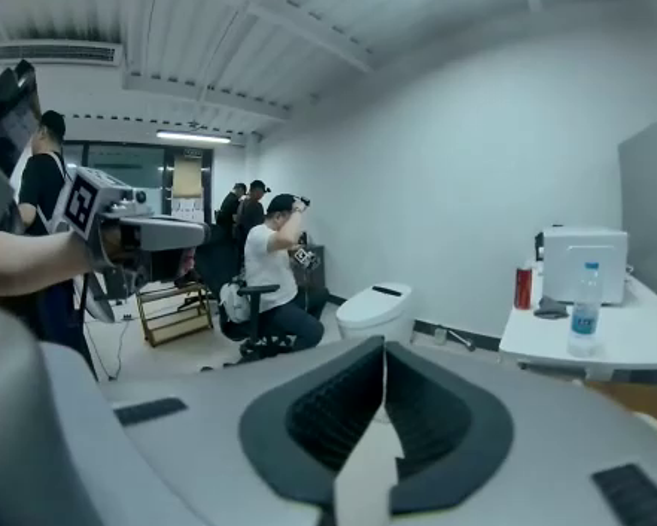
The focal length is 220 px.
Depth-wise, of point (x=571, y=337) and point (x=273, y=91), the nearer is point (x=571, y=337).
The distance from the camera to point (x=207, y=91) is 250.5cm.
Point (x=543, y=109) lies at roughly 81.7cm from the camera.
